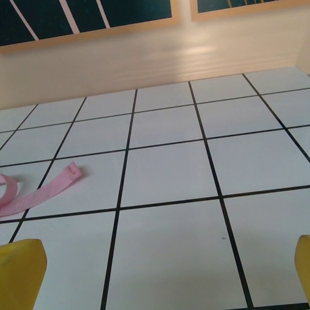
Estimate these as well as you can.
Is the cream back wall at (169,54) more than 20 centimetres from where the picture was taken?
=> Yes.
